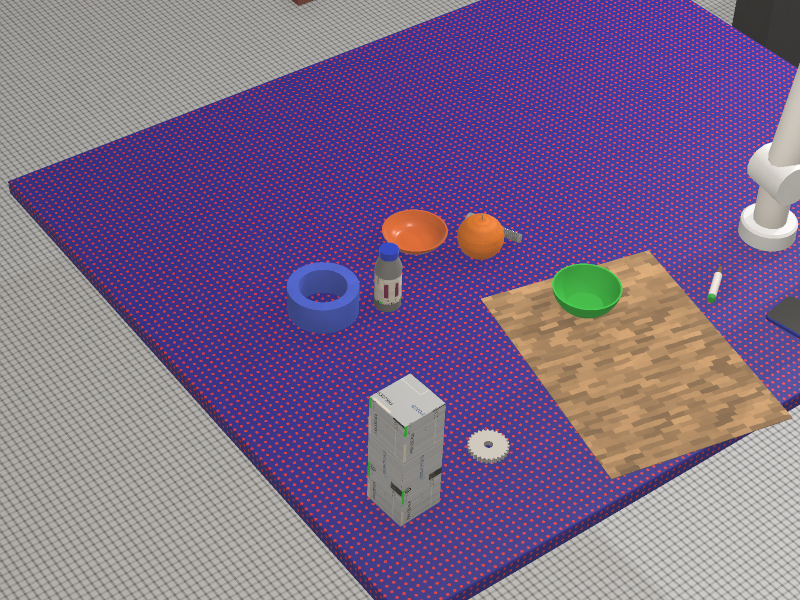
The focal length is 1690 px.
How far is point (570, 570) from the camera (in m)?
3.251
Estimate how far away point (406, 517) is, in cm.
230.3
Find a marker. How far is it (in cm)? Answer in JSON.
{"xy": [715, 285], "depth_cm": 267.8}
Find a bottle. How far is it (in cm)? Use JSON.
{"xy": [388, 278], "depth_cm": 258.4}
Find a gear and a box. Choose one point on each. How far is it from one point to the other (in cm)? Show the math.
Gear: pixel (485, 452), depth ≈ 240.2 cm
Box: pixel (405, 449), depth ≈ 220.6 cm
Offset across the image ≈ 11.6 cm
Depth offset = 240.2 - 220.6 = 19.6 cm
Straight-line distance = sqrt(offset across the image^2 + depth offset^2) = sqrt(11.6^2 + 19.6^2) = 22.8 cm
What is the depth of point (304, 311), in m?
2.569
